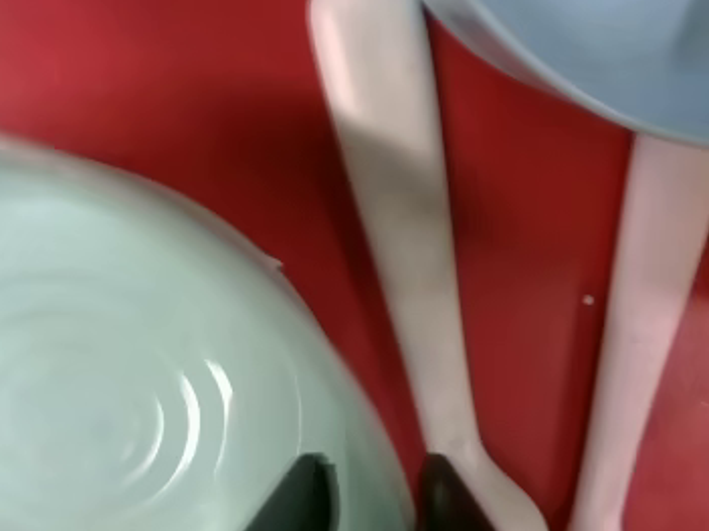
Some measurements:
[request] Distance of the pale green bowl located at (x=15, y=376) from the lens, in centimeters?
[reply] Roughly 12.0cm.
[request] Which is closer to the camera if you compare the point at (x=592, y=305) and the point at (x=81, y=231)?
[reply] The point at (x=81, y=231).
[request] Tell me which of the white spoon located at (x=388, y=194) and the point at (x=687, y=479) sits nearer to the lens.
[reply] The white spoon located at (x=388, y=194).
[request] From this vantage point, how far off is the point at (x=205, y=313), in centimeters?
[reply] Roughly 12.2cm.
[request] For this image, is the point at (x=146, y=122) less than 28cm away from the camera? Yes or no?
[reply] Yes.
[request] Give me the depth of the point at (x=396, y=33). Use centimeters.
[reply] Roughly 12.5cm.
